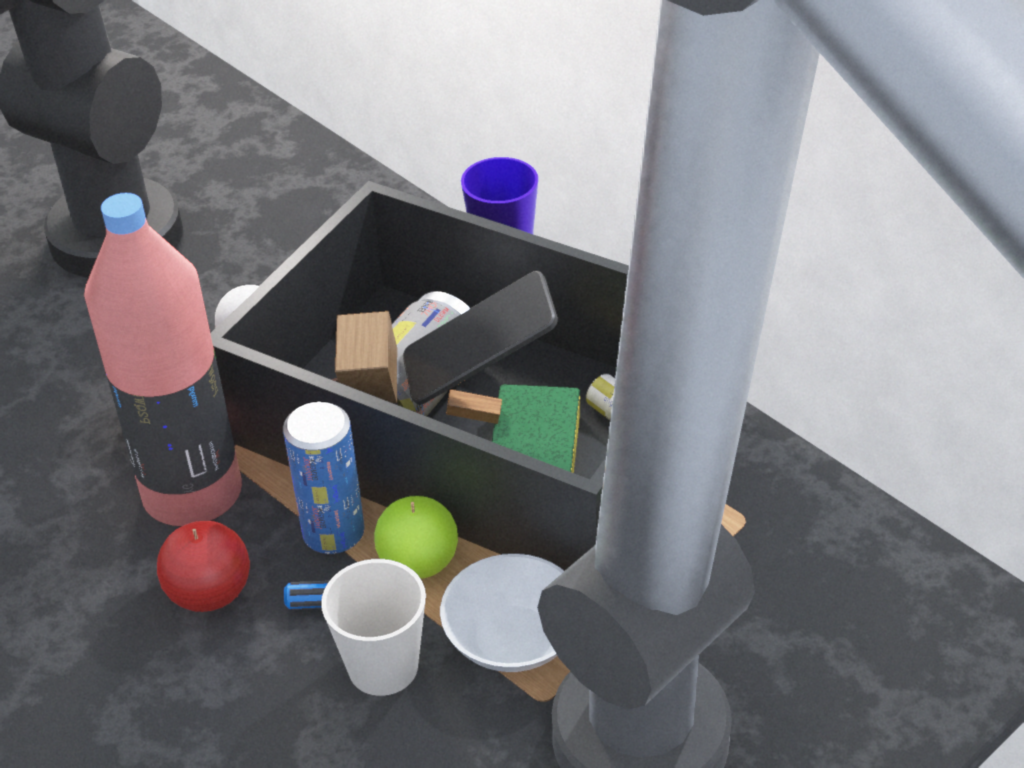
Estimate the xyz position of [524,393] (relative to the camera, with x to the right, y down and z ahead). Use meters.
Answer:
(0.011, 0.009, 1.426)

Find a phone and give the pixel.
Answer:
(479,337)

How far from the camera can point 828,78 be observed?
156.5 centimetres

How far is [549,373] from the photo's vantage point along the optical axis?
149.5cm

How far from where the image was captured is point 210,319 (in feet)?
5.16

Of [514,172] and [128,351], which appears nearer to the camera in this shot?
[128,351]

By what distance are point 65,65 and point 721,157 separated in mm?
902

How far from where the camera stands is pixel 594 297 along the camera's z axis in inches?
57.23

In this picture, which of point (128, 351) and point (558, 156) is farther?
point (558, 156)

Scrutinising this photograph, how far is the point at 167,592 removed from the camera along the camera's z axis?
1278mm

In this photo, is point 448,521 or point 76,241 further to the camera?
point 76,241

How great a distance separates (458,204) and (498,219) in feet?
2.27

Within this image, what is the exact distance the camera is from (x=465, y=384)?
1.49 meters

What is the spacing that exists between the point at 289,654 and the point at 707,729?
0.34 metres

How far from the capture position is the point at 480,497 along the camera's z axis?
51.27 inches

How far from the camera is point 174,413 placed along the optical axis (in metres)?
1.28

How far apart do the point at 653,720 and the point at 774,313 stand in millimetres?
780

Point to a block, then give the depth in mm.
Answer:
(474, 406), 1392 mm

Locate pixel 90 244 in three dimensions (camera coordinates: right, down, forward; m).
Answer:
(-0.426, -0.141, 1.610)
